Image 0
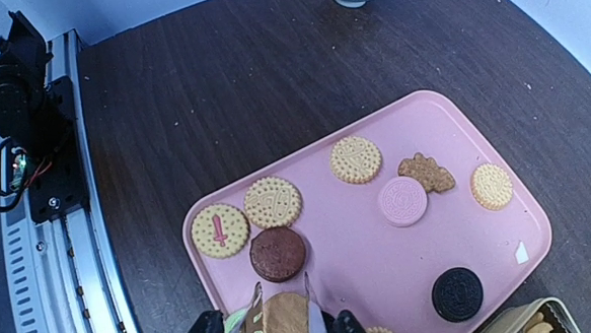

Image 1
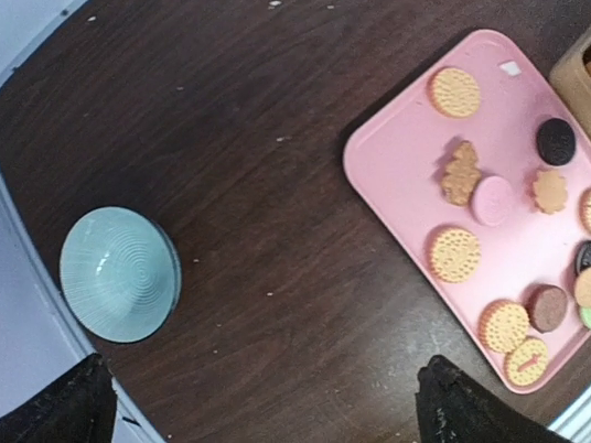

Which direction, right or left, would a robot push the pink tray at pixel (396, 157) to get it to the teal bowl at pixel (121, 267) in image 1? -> left
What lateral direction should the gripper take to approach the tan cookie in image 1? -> right
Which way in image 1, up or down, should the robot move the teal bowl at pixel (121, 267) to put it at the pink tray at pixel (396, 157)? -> up
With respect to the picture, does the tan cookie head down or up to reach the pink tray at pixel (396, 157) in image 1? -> down
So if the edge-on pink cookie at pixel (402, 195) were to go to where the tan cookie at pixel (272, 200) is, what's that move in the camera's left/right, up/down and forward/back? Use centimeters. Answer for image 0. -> left by 11.5 cm, down by 0.3 cm and forward by 0.5 cm
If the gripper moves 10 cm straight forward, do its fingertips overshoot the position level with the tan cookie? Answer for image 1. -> no
